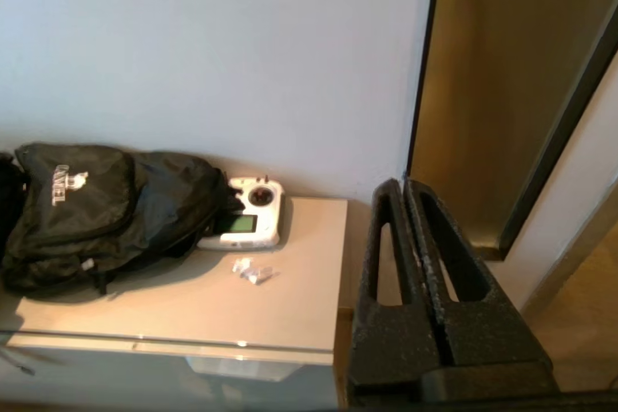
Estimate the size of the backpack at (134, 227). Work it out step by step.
Real size ≈ 35.1 cm
Opposite edges: (20, 217), (201, 234)
Size in pixels = √((201 - 20)² + (234 - 217)²) = 182 px
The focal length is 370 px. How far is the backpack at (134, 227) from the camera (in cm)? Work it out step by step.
Distance from the camera = focal length · real size / size in pixels = 370 · 35.1 / 182 = 71.4 cm
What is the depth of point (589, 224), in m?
0.859
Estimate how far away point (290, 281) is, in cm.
70.4
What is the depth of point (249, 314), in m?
0.662
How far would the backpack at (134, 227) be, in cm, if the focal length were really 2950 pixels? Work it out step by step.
Distance from the camera = focal length · real size / size in pixels = 2950 · 35.1 / 182 = 568.9 cm
